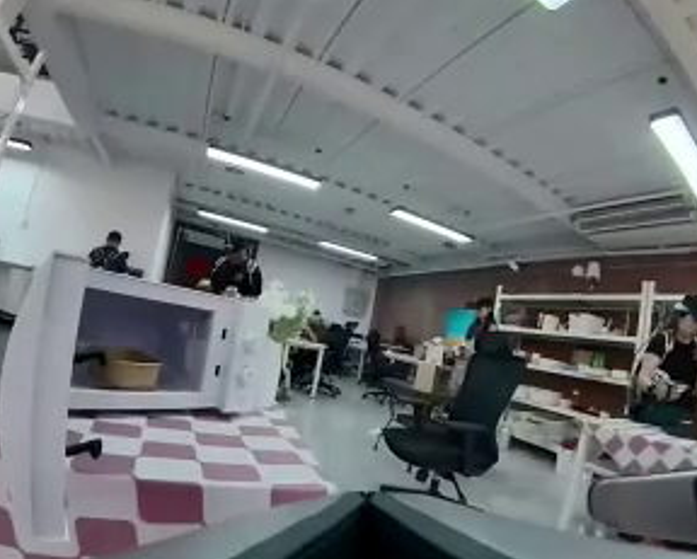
1. What's farther from the viewpoint: the small bowl-like container at (131,373) or the spot at (659,226)?
spot at (659,226)
2. How much distance separates the camera from the spot at (255,226)? [cm] Digits only.
514
3. Which of the spot at (415,277) and the spot at (444,231) is the camera farther from?
spot at (415,277)
4. So how far away from us is the spot at (56,458) in this picture? [cm] Digits only.
23
5. Are the camera and the spot at (555,168) separated by more than 100 cm? Answer yes or no.
yes
